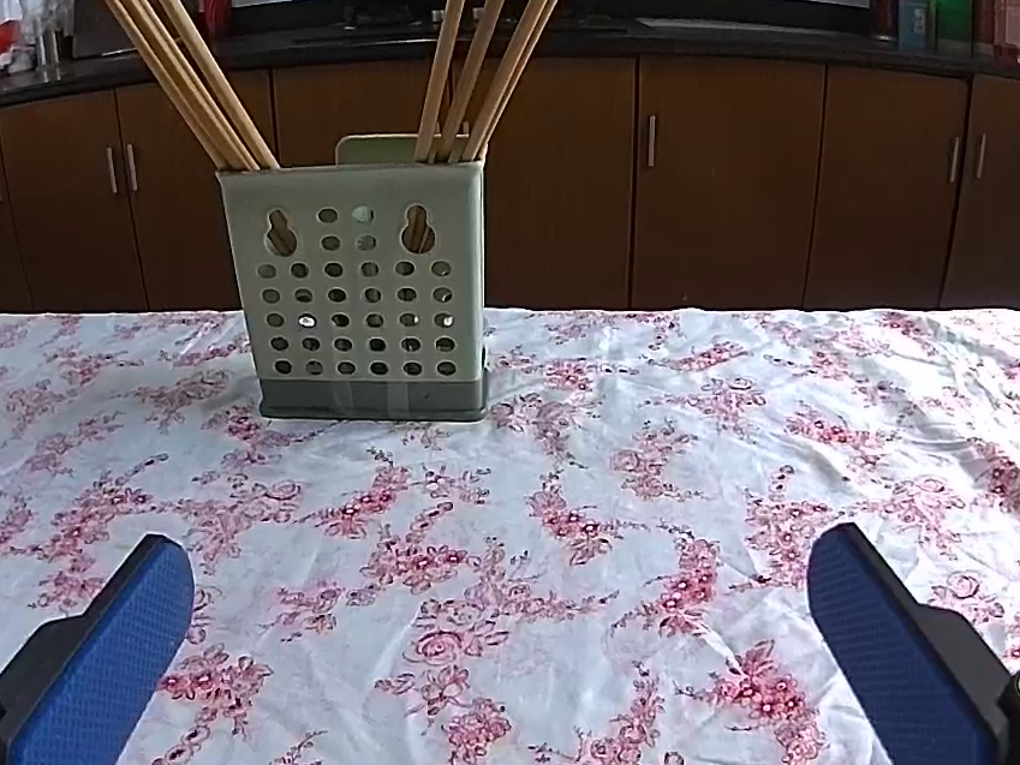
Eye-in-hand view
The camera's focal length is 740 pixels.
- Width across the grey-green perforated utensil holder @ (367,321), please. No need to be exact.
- 13 centimetres
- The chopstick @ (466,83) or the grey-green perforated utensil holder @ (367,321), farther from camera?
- the grey-green perforated utensil holder
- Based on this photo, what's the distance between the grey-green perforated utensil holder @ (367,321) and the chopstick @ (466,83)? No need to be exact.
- 13 centimetres
